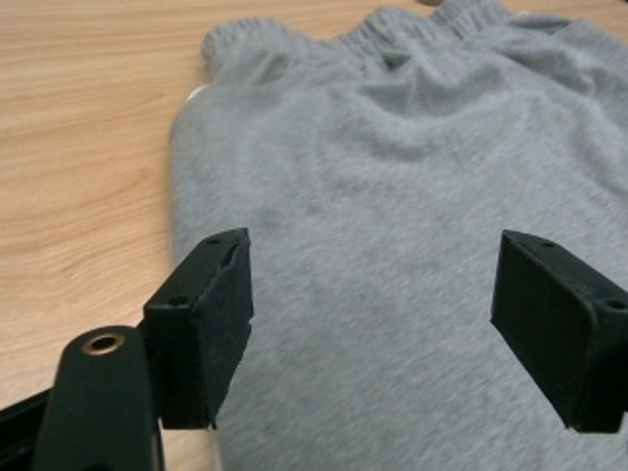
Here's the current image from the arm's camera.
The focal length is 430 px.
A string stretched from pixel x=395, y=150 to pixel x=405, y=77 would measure 2.1 in.
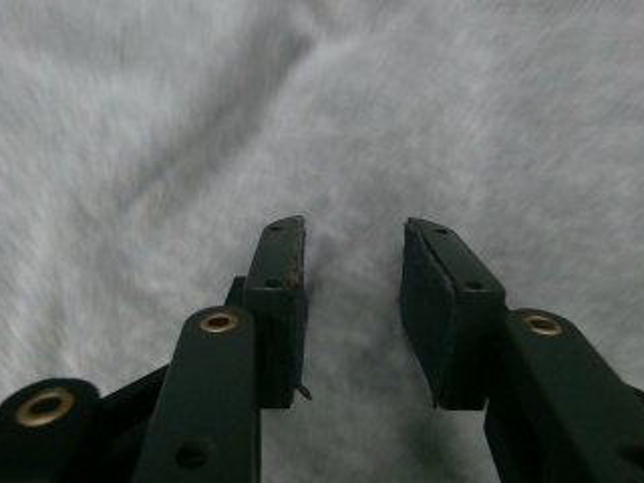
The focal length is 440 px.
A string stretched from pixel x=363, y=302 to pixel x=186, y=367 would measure 2.4 in.
